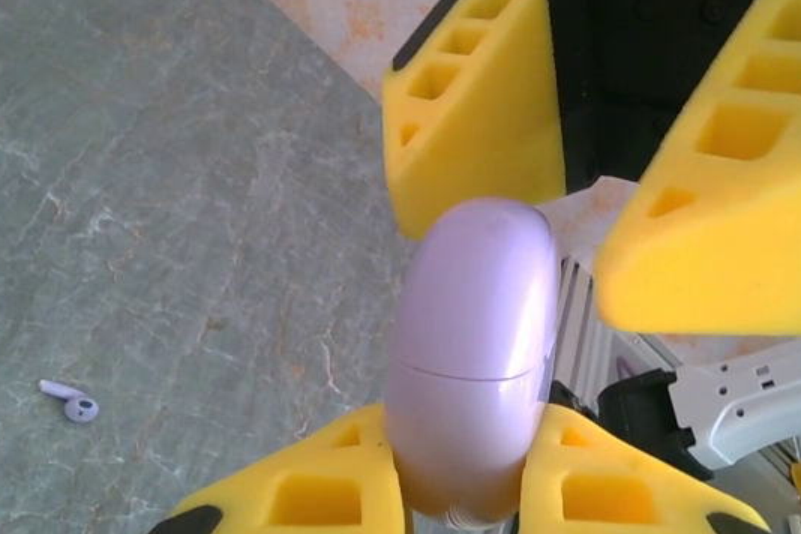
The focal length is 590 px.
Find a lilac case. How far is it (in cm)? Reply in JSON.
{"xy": [476, 330], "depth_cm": 7.1}
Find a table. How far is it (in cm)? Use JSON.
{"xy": [162, 162], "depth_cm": 44.1}
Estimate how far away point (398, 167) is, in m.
0.11
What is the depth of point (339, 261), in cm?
50.5
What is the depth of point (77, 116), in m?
0.41
